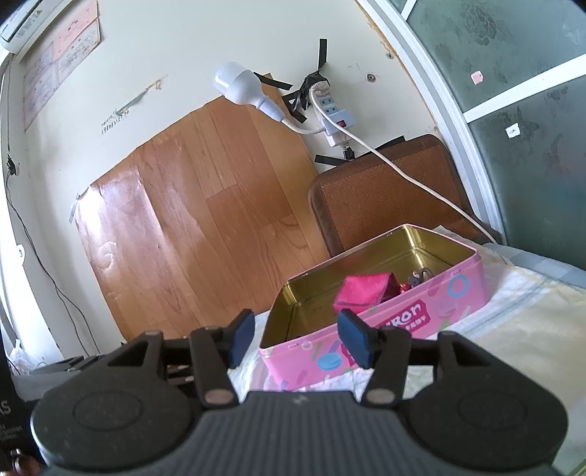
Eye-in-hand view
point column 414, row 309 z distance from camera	28.2 centimeters
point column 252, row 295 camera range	66.9 centimeters
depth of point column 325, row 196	59.0 centimeters
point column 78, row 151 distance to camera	63.0 centimeters
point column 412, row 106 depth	56.0 centimeters
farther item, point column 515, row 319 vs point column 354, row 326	point column 515, row 319
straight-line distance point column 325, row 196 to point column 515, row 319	45.6 centimeters
